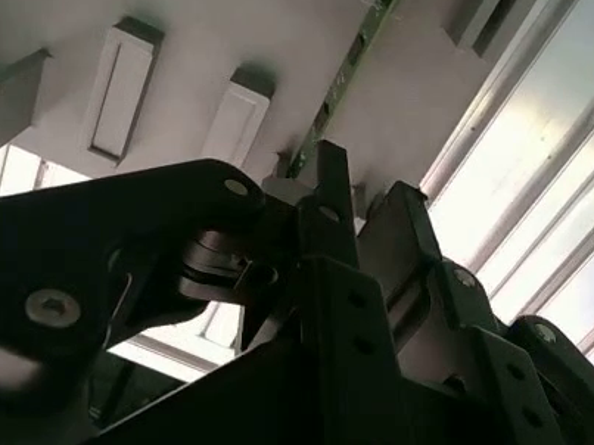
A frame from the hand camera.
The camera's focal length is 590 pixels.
Give me the depth of pixel [149, 436]. (Unit: mm) Format: JSON
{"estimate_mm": 67}

depth from camera for pixel [53, 176]
(Unit: mm) Format: JSON
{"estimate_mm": 275}

Tell which is farther away: pixel [92, 208] or pixel [350, 204]. Format: JSON
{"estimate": "pixel [350, 204]"}

Say how far pixel [149, 436] is from pixel [417, 268]. (Unit: mm) Format: JSON
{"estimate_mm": 78}

What depth would a depth sensor at the camera report for pixel [590, 146] (mm)? Format: JSON
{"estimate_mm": 241}

For my depth test, please say which of pixel [47, 366] and pixel [417, 268] is the farther object. Format: JSON
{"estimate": "pixel [417, 268]"}

Measure the straight-line distance from pixel [47, 366] to pixel [350, 204]. (Unit: mm) Format: JSON
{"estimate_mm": 80}

